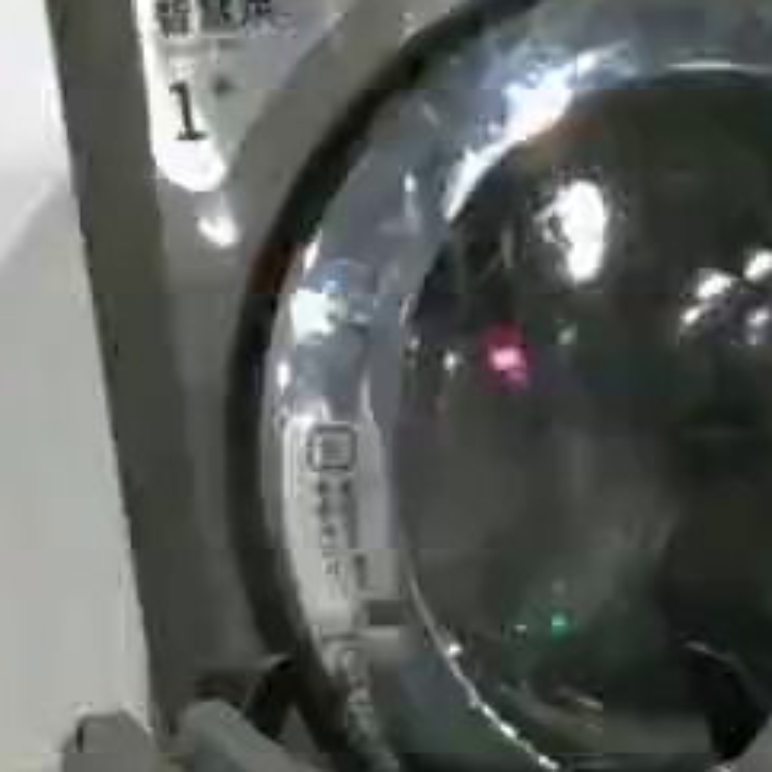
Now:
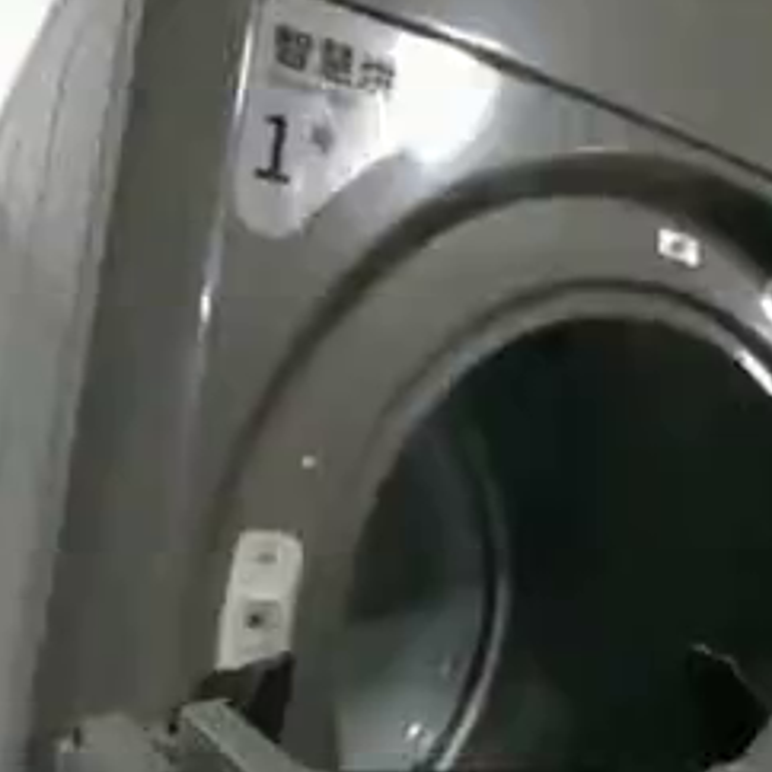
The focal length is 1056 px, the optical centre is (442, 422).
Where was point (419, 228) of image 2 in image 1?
[350, 121]
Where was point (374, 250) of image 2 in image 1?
[309, 160]
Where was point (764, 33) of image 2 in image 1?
out of view
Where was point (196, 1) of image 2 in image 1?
[88, 4]
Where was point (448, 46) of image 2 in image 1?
out of view
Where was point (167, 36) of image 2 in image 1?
[76, 43]
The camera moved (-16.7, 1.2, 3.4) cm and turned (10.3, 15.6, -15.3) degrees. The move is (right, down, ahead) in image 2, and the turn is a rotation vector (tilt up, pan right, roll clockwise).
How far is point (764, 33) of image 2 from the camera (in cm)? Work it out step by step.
Same point in image 1: out of view, so can't triangulate
Estimated depth ≈ 68.4 cm
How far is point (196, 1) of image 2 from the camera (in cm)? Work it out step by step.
Same point in image 1: (88, 4)
Lens distortion: small
Corrected for the turn = (88, 4) rotated by (-10.3, -15.6, 15.3) degrees = (-120, 53)
Shift in x = -120 - 196 = -316 px
Pixels from centre = -120 - 442 = -562 px
Depth = (focal length × move right - pixels from centre × move ahead) / shift = (1056 × (-16.7) - (-562) × 3.4) / (-316) = (-17635.2 - (-1910.8)) / (-316) = -15724.4 / (-316) = 49.8 cm
